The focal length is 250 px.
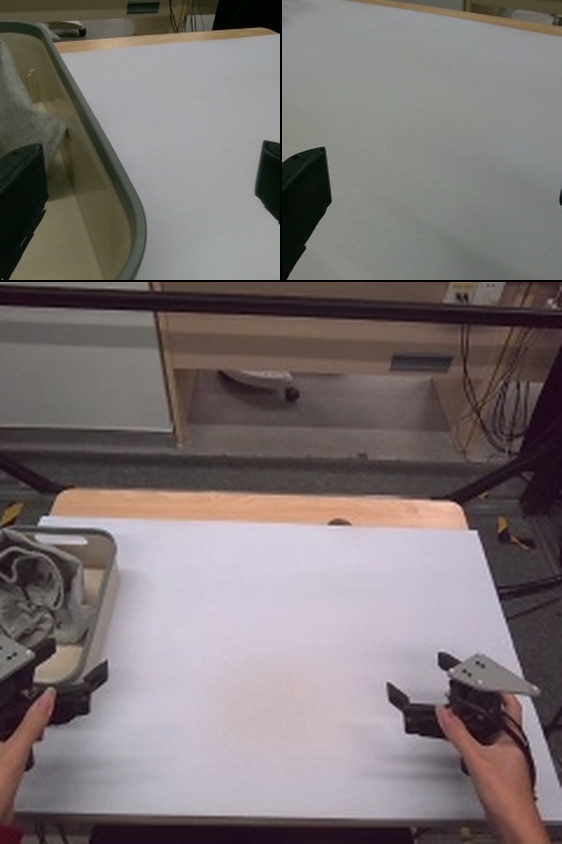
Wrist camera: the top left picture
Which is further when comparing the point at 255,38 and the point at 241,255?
the point at 255,38

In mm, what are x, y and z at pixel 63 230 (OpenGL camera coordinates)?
(-57, -67, -184)

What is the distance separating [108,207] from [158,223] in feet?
0.262

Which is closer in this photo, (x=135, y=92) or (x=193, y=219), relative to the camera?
(x=193, y=219)

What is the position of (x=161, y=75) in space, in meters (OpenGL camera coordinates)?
(0.032, 0.098, -0.385)

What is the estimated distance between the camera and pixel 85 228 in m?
0.187

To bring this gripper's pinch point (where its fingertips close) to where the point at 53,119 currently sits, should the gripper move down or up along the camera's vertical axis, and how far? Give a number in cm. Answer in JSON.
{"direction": "up", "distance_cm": 2.2}

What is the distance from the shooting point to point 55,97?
224 millimetres

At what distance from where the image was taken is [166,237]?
0.193 m

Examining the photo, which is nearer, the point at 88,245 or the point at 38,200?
the point at 38,200

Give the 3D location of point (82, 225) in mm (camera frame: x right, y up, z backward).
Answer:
(-44, -65, -188)

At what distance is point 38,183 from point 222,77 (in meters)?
0.372

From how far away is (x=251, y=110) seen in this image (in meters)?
0.341

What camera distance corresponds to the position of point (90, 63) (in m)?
0.385

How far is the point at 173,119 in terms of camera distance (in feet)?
1.002

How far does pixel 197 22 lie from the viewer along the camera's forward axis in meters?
1.750

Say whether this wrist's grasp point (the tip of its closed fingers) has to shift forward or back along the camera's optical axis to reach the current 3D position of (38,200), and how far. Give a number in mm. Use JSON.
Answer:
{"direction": "back", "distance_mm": 30}

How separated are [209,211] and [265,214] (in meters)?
0.049

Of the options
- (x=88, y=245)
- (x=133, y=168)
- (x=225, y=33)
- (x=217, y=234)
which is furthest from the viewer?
(x=225, y=33)

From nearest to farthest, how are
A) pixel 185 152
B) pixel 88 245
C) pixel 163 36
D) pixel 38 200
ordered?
pixel 38 200
pixel 88 245
pixel 185 152
pixel 163 36

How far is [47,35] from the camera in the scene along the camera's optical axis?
226 millimetres

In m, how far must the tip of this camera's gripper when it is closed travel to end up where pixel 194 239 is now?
0.113

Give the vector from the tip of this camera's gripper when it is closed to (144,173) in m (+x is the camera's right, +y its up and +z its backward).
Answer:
(0.001, -0.023, -0.123)

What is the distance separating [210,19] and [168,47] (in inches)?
59.66

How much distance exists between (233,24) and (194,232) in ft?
5.055

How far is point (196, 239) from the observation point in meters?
0.195

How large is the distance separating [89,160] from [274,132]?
249mm
